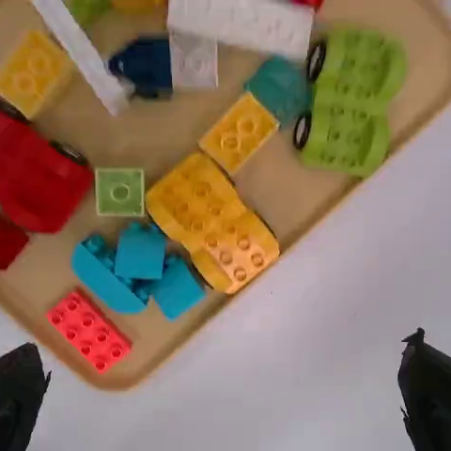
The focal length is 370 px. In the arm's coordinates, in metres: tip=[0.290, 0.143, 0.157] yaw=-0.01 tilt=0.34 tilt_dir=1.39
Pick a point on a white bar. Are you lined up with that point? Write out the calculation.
White bar: at (241, 24)
Spot straight below the gripper: (208, 248)
Gap right in the image ≈ 0.024 m
Gap up in the image ≈ 0.148 m
Image right, in the arm's axes = (cos(yaw), sin(yaw)) = (cos(-0.01), sin(-0.01)) = (1.000, -0.010)
Image up, in the arm's axes = (-sin(yaw), cos(yaw)) = (0.010, 1.000)
Move = gap right × image right + gap up × image up = 0.024 × (1.000, -0.010) + 0.148 × (0.010, 1.000) = (0.025, 0.148) m
New position = tip + move = (0.290, 0.143) + (0.025, 0.148) = (0.315, 0.291) m
Length of the move = √(0.025² + 0.148²) = 0.150 m
Lined up (within 0.02 m)? 0.150 ≥ 0.02, so no
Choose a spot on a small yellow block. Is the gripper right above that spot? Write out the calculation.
Small yellow block: at (239, 132)
Spot straight below the gripper: (208, 248)
Gap right in the image ≈ 0.022 m
Gap up in the image ≈ 0.079 m
Image right, in the arm's axes = (cos(yaw), sin(yaw)) = (cos(-0.01), sin(-0.01)) = (1.000, -0.010)
Image up, in the arm's axes = (-sin(yaw), cos(yaw)) = (0.010, 1.000)
Move = gap right × image right + gap up × image up = 0.022 × (1.000, -0.010) + 0.079 × (0.010, 1.000) = (0.023, 0.079) m
New position = tip + move = (0.290, 0.143) + (0.023, 0.079) = (0.313, 0.222) m
Length of the move = √(0.023² + 0.079²) = 0.082 m
Lined up (within 0.02 m)? 0.082 ≥ 0.02, so no
